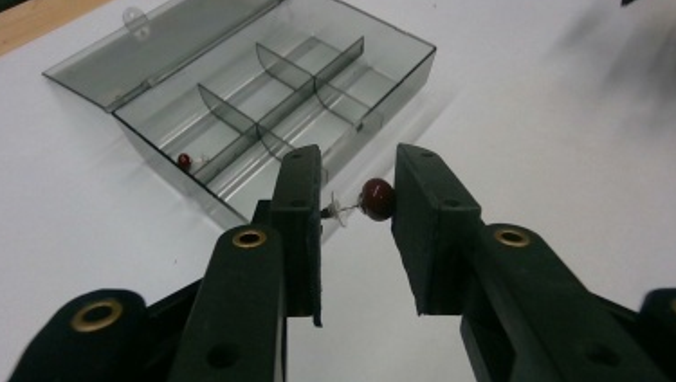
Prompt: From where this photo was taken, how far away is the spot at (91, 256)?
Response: 23.3 centimeters, roughly.

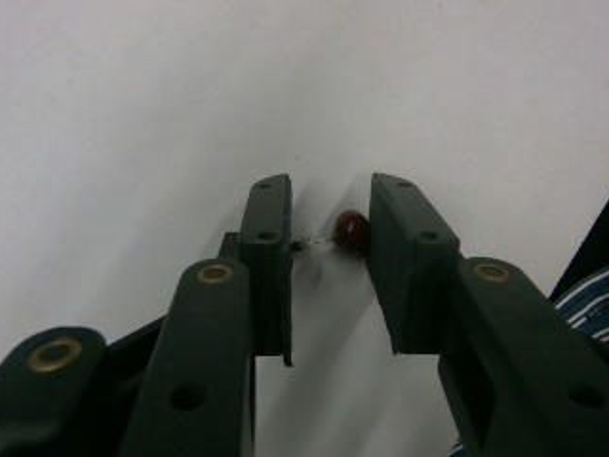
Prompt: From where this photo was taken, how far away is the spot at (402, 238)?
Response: 7.9 centimeters, roughly.

